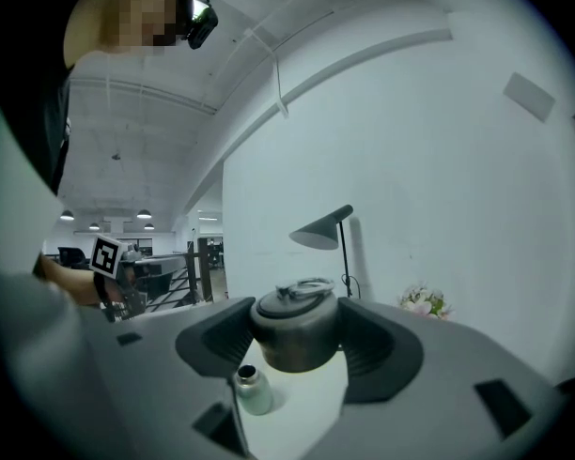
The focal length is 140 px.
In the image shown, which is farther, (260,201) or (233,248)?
(233,248)

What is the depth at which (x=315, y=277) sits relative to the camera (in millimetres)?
696

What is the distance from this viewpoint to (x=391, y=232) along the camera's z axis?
471mm

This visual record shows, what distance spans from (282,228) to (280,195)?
0.214 metres

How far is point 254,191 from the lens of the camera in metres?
1.110

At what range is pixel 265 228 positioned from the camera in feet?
3.237

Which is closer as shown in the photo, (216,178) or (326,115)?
(326,115)

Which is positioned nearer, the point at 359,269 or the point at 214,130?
the point at 359,269

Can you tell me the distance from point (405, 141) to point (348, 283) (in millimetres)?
632

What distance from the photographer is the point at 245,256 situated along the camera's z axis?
1.168 meters

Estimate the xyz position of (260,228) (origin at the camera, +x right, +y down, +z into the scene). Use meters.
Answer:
(-0.196, -0.010, 1.025)

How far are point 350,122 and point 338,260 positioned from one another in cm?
69.0

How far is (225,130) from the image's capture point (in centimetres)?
167.0

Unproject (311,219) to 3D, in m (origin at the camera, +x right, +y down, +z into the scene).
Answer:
(0.125, -0.056, 0.728)

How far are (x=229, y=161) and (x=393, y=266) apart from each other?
182.0 cm

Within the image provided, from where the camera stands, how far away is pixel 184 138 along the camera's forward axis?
2767 millimetres

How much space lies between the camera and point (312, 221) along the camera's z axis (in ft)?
2.370

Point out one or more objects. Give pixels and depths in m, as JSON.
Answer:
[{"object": "lid", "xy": [295, 333], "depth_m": 0.078}]
